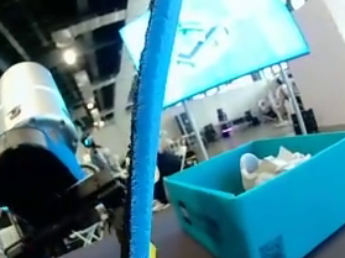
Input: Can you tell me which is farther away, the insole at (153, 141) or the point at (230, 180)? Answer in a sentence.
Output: Measured from the camera, the farther of the insole at (153, 141) and the point at (230, 180) is the point at (230, 180).
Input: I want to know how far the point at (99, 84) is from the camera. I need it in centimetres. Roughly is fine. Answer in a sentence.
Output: Relative to the camera, the point at (99, 84) sits at a depth of 720 cm.
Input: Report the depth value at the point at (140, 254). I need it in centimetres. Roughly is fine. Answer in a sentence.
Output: Seen from the camera, the point at (140, 254) lies at a depth of 6 cm.
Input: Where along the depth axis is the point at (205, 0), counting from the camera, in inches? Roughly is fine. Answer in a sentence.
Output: The point at (205, 0) lies at roughly 57 in from the camera.
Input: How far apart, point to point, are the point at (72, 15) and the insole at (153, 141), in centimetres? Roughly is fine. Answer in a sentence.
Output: Between the point at (72, 15) and the insole at (153, 141), the distance is 604 cm.
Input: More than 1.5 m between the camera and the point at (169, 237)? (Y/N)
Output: N
